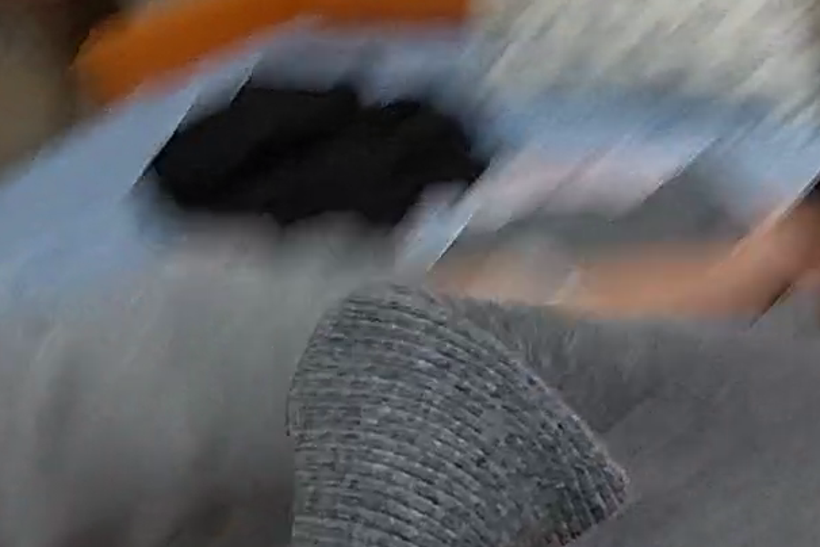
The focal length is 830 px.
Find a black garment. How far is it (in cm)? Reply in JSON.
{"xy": [280, 155], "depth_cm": 82.3}
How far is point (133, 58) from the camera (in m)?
1.289
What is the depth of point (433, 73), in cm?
111.2
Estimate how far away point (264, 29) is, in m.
1.403
